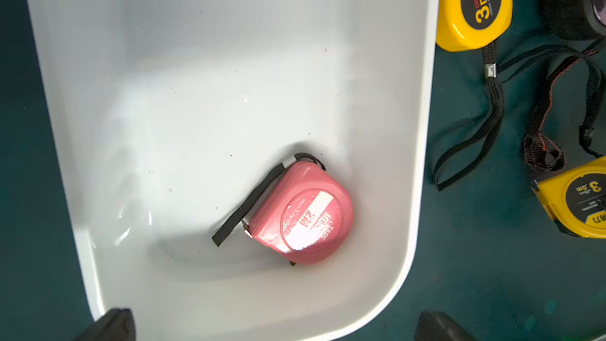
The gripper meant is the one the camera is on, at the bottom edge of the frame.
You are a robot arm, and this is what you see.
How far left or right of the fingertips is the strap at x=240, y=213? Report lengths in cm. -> left: 2.4 cm
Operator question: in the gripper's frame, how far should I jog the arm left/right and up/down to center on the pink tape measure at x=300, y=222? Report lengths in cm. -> right: 1.5 cm / down: 3.1 cm
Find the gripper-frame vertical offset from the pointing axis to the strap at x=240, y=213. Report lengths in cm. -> down: 3.0 cm
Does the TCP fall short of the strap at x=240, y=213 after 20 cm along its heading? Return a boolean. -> false
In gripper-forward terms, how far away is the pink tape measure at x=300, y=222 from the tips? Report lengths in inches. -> about 3.6 in
